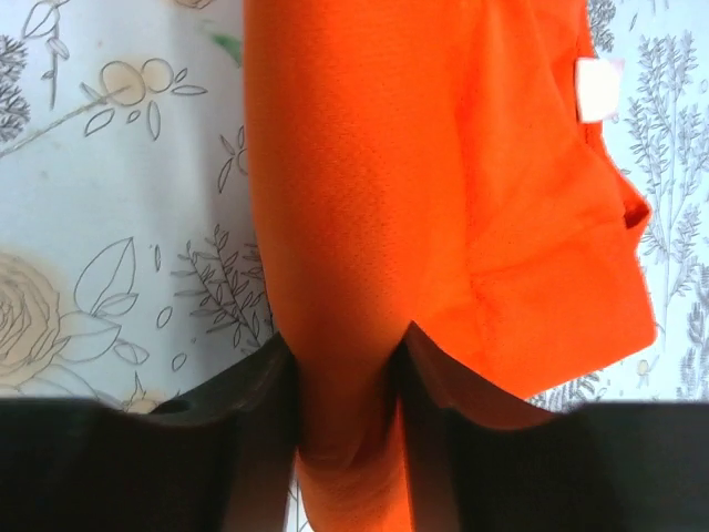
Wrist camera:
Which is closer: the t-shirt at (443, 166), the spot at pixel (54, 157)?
The spot at pixel (54, 157)
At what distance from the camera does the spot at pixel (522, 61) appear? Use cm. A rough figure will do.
Approx. 17 centimeters
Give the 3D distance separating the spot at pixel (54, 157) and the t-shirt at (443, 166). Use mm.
Approx. 120 millimeters
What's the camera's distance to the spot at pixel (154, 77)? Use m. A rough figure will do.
Approx. 0.13 meters
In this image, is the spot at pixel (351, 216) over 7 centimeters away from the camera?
Yep
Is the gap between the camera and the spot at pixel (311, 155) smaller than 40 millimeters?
Nope
